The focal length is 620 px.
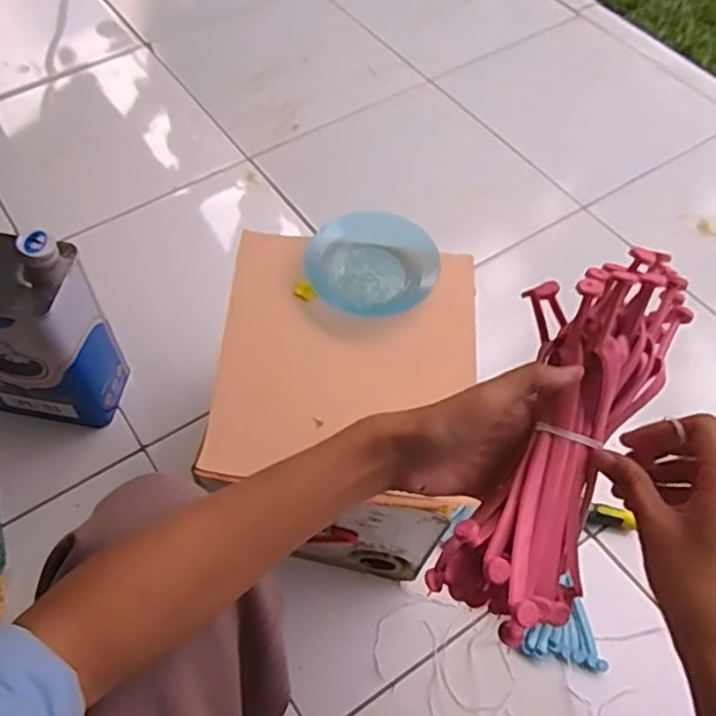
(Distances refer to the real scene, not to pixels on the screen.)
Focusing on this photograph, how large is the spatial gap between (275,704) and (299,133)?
3.059ft

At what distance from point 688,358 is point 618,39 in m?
0.705

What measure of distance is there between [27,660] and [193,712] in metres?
0.140

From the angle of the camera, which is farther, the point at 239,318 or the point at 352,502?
the point at 239,318

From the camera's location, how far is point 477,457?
0.379 m

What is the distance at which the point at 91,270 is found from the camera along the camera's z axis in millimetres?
908

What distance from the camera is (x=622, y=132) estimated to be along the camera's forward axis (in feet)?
3.967

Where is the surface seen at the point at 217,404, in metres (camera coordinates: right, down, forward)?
(-0.129, 0.044, 0.550)

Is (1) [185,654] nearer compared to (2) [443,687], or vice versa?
(1) [185,654]

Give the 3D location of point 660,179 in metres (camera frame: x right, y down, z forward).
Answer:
(0.480, -0.283, 1.100)

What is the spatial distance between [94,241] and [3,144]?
367 millimetres

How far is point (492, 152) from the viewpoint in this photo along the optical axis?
1188mm

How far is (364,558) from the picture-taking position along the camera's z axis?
2.222ft

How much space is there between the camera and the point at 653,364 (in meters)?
0.363

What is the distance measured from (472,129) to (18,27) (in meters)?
1.064

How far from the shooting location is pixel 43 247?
60.1cm

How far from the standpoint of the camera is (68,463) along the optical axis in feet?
2.475

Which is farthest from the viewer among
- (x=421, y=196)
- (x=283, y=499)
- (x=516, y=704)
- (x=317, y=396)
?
(x=421, y=196)

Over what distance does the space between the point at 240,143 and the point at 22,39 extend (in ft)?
2.591

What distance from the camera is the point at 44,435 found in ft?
2.560

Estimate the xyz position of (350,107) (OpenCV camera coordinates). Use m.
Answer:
(-0.021, -0.446, 1.164)

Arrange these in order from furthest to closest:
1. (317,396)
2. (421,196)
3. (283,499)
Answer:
(421,196) → (317,396) → (283,499)
